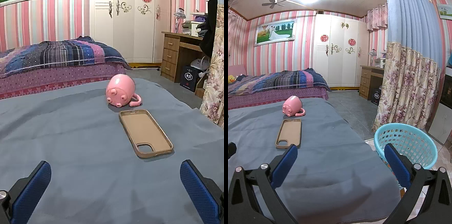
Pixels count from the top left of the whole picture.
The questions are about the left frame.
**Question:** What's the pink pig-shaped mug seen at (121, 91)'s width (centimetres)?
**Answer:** 8.2 centimetres

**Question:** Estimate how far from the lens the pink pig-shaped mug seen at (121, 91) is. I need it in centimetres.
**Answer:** 40.4 centimetres

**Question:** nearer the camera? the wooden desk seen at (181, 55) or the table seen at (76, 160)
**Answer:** the table

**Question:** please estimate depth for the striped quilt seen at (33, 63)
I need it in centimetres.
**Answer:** 109.1 centimetres

